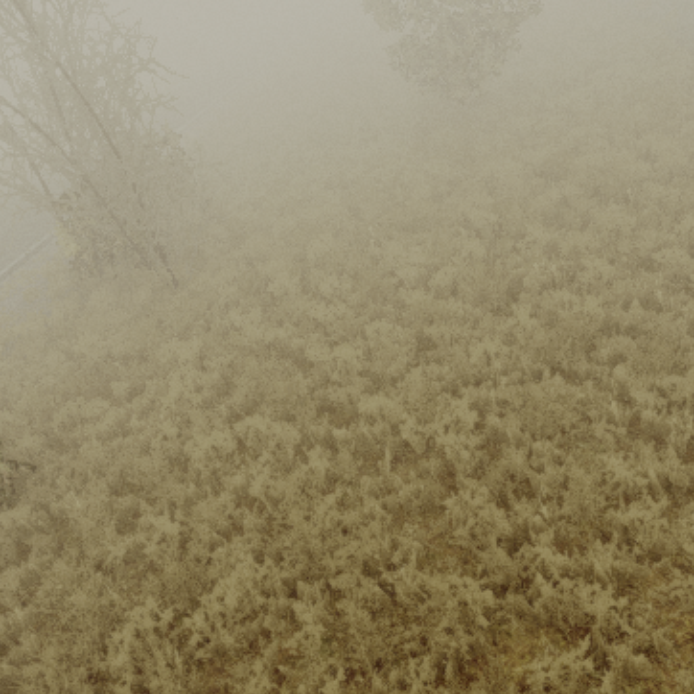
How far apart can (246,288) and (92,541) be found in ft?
18.0

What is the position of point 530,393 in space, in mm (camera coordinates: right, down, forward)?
(2126, 492, 7872)

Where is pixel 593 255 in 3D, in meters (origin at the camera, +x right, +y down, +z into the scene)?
(3.62, -1.44, 9.67)

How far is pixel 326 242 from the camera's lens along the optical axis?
12205mm

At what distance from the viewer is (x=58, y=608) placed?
683cm

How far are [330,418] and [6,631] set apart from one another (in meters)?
4.48

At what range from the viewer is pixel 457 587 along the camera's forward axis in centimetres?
581

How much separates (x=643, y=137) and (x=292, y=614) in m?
11.8

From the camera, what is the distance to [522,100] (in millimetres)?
17374

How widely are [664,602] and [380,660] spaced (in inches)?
94.0

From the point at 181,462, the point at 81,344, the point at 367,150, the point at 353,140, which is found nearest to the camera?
the point at 181,462

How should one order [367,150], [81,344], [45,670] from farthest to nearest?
[367,150] > [81,344] > [45,670]

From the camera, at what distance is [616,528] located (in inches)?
247

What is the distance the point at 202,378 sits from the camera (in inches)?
372

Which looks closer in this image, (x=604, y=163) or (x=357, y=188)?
(x=604, y=163)

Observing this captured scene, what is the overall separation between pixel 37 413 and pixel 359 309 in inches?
214

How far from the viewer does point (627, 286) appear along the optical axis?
9.04 meters

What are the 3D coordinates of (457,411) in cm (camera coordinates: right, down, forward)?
(119, 67, 735)

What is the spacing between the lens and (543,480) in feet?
22.4

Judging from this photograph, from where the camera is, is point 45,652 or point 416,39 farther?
point 416,39

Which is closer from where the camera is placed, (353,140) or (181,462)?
(181,462)

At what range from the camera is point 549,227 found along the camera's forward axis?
1098 centimetres
